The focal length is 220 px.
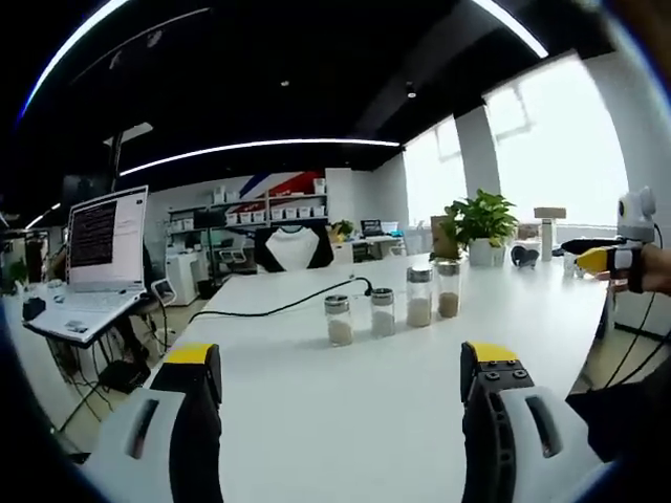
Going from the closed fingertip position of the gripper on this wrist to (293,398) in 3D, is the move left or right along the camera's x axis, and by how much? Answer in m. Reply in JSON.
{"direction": "left", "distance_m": 0.063}

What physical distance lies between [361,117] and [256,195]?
10.192 feet

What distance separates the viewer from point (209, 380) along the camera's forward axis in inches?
2.86

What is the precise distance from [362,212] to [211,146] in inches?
148.87

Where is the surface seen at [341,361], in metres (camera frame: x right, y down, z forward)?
(-0.002, 0.184, 0.331)

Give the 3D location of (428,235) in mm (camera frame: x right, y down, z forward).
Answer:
(853, -141, 2072)

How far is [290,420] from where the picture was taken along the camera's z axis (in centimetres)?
19.7

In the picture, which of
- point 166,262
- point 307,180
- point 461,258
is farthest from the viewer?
point 307,180

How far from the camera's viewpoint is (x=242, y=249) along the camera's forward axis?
4.300 meters

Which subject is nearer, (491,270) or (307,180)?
(491,270)

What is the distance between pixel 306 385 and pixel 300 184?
523.1 centimetres

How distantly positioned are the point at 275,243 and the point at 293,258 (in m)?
0.139

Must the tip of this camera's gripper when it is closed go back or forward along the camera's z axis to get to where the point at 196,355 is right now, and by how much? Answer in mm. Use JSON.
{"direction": "back", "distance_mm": 41}

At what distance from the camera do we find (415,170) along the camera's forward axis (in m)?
3.921

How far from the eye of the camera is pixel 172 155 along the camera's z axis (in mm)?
3098

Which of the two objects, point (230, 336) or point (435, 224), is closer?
point (230, 336)

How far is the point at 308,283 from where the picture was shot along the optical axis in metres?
0.887

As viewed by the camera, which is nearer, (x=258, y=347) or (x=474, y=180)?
(x=258, y=347)

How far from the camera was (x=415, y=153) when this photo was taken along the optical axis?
150.76 inches

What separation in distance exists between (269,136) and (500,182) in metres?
3.752

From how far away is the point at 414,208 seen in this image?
4146 mm

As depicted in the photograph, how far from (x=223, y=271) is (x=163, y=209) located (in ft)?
7.915

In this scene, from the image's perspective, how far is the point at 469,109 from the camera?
223.0 centimetres

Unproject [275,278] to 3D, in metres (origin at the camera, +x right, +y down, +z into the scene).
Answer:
(-0.325, 0.139, 1.029)

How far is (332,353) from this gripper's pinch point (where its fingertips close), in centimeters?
26.7

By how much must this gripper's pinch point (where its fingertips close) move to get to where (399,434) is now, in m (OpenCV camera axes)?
(0.064, 0.146, 0.042)

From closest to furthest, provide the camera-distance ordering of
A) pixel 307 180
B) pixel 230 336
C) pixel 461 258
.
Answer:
pixel 230 336
pixel 461 258
pixel 307 180
